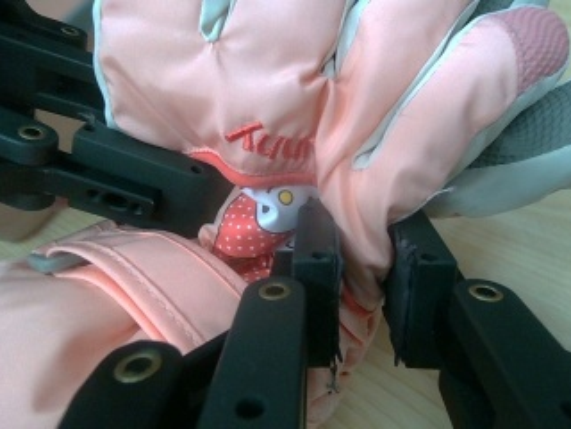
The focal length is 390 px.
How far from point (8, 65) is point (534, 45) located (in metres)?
0.140

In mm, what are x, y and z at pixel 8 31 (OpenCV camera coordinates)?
(-82, -54, 122)

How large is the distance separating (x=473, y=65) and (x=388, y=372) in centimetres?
13.8

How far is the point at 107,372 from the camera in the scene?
0.186 feet

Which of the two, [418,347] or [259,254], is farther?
[259,254]

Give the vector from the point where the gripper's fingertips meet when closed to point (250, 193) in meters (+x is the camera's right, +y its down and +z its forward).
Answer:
(-0.028, -0.014, -0.006)

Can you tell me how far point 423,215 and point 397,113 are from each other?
2.7cm

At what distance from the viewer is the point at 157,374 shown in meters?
0.056

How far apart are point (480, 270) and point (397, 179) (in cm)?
11.6

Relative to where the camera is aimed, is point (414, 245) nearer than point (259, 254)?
Yes

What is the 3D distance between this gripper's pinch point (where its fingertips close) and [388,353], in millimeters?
84

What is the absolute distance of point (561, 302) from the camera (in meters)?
0.153

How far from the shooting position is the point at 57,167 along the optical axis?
0.109 meters

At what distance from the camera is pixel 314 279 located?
7.6 cm

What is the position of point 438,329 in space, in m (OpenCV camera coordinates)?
(0.030, 0.023, 0.075)

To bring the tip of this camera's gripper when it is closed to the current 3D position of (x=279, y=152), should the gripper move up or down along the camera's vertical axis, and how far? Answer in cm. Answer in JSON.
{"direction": "up", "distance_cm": 2.4}

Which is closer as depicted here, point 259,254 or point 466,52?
point 466,52

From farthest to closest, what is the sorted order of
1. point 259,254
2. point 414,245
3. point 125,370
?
point 259,254
point 414,245
point 125,370

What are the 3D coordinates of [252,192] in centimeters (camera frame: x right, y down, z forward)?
(-0.9, -0.6, 10.5)

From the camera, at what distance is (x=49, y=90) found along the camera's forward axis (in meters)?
0.130

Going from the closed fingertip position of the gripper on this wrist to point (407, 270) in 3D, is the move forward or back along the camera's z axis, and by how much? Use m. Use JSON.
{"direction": "back", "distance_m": 0.034}

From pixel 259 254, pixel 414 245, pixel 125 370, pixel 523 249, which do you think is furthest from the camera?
pixel 523 249

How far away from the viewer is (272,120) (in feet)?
0.297

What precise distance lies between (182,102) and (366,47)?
0.045m

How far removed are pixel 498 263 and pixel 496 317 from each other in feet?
0.413

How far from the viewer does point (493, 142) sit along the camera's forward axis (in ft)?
0.275

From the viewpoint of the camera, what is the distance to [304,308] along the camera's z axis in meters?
0.067
